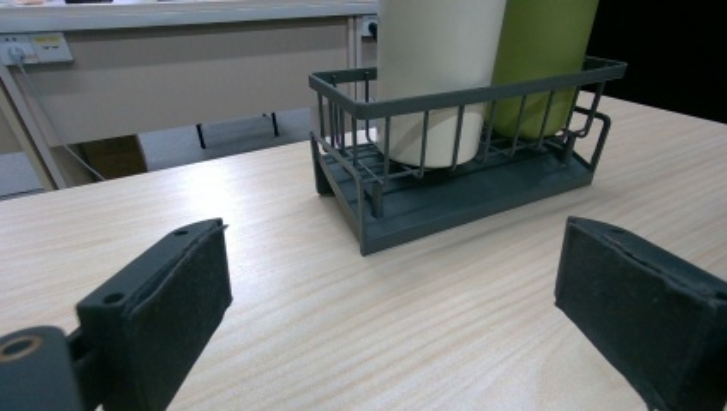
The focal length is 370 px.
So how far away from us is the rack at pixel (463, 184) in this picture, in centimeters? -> 29.9 cm
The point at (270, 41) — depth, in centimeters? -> 141.4 cm
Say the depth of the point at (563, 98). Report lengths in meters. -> 0.301 m
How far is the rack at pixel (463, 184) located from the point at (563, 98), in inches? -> 4.3 in
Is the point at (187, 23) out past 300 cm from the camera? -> no
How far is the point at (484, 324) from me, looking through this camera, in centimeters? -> 20.4 cm
